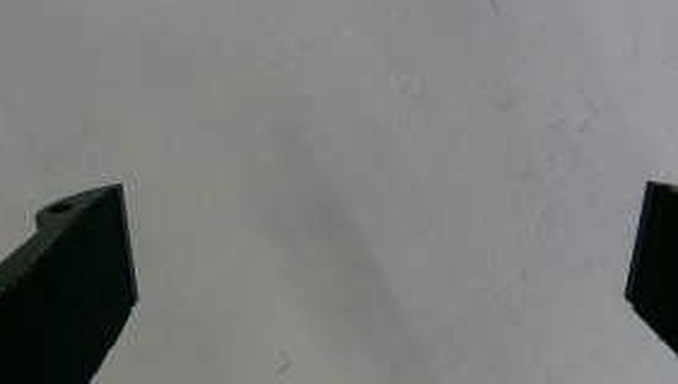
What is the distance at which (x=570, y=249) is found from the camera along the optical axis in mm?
201

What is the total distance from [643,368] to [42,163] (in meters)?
0.238

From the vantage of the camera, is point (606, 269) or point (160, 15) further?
point (606, 269)

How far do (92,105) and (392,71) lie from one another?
0.109 meters

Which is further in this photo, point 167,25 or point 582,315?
point 582,315

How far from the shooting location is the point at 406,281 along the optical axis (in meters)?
0.198

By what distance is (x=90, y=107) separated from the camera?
0.184 m

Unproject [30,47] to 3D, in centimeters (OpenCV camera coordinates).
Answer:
(-11.0, -5.2, 18.1)

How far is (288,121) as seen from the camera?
18.9 centimetres

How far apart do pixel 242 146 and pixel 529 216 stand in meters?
0.110

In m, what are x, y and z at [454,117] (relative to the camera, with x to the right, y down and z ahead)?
(0.042, -0.028, 0.193)

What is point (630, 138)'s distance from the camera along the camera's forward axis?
19.9 cm

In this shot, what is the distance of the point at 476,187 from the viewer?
196 mm

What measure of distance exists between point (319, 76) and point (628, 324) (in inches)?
5.94

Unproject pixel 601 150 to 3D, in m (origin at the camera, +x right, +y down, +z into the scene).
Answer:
(0.098, -0.016, 0.198)

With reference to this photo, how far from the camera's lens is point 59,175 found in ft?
0.609

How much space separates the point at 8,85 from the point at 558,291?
216mm

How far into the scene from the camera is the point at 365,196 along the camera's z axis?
194 mm

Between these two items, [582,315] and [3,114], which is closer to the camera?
[3,114]

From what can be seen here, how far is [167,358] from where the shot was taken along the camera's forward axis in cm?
19.5

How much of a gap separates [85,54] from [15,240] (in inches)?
2.84
